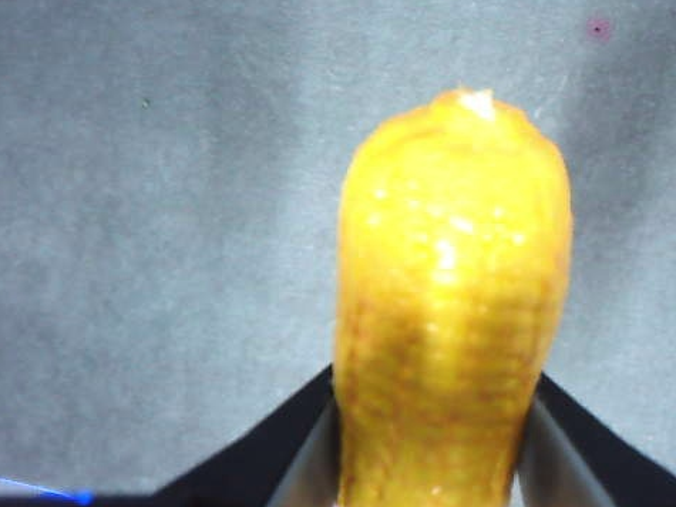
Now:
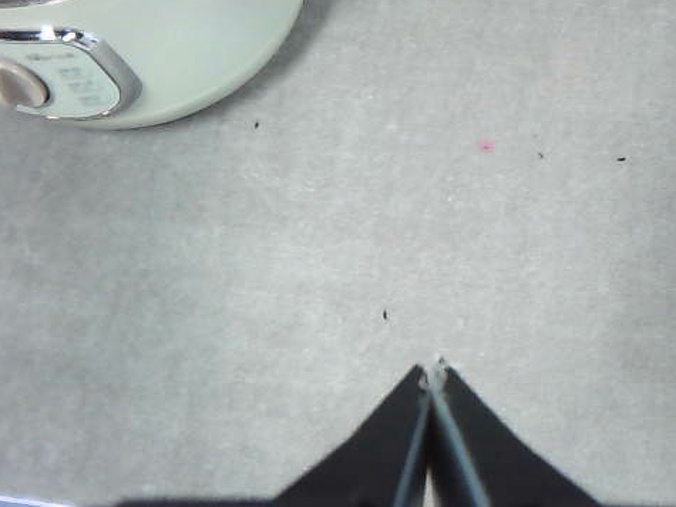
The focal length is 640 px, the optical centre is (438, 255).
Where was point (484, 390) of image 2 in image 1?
[566, 393]
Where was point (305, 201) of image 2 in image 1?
[326, 105]
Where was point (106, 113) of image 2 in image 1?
out of view
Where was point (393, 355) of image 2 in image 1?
hidden
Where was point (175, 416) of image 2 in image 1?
[172, 395]
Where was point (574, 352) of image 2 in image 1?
out of view
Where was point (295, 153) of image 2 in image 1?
[309, 25]
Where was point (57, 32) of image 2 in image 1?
out of view
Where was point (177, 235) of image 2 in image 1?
[150, 148]
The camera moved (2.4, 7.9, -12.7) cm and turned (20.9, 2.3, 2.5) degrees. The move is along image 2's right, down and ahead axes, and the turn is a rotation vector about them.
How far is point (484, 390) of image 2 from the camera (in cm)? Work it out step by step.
Match in image 1: (566, 393)
Lens distortion: small
With the camera's turn undone = (566, 393) rotated by (-20.9, -2.3, -2.5) degrees = (570, 663)
Shift in y = 663 - 390 = 273 px
Pixels from centre = 663 - 255 = 408 px
Depth = (focal length * move down - pixels from centre * move ahead) / shift = (640 * 7.9 - 408 * (-12.7)) / 273 = (5056 - (-5181.6)) / 273 = 10237.6 / 273 = 37.5 cm
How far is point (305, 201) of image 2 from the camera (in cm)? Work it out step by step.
Match in image 1: (326, 105)
Lens distortion: small
With the camera's turn undone = (326, 105) rotated by (-20.9, -2.3, -2.5) degrees = (300, 347)
Shift in y = 347 - 201 = 146 px
Pixels from centre = 347 - 255 = 92 px
Depth = (focal length * move down - pixels from centre * move ahead) / shift = (640 * 7.9 - 92 * (-12.7)) / 146 = (5056 - (-1168.4)) / 146 = 6224.4 / 146 = 42.6 cm
